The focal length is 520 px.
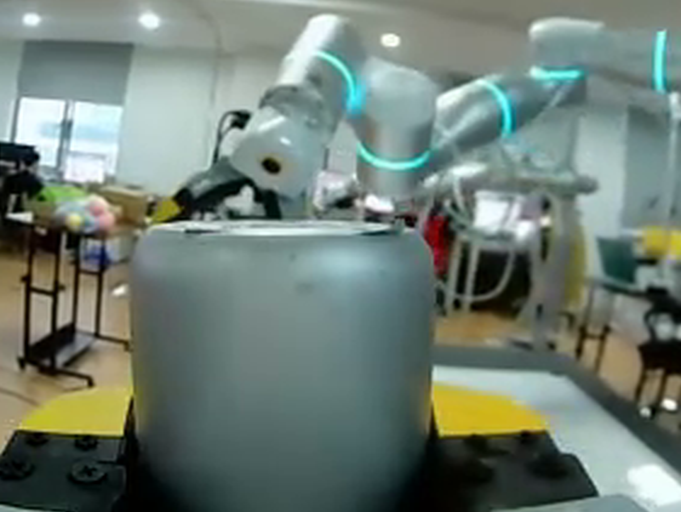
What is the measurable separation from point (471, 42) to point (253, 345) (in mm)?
4778

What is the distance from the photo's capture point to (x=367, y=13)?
3889 millimetres

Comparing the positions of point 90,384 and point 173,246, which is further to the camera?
point 90,384

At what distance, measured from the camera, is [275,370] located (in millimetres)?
72

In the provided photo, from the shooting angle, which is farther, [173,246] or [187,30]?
[187,30]

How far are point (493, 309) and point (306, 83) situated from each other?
457.7 centimetres

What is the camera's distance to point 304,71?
0.567 meters

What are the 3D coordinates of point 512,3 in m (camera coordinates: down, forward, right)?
(-1.875, 3.459, 1.378)

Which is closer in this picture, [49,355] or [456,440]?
[456,440]

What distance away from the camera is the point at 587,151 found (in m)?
4.850

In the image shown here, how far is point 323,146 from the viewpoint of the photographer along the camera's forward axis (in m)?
0.558

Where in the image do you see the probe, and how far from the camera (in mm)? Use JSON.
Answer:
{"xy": [279, 370], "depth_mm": 72}

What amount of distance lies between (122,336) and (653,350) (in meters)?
2.927

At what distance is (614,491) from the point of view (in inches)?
16.49

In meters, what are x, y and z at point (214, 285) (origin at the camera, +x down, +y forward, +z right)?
(0.004, 0.071, -0.018)

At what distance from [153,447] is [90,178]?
5.426 metres

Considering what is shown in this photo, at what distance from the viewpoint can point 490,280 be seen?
4.756 m

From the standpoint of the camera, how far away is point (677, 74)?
2.148ft
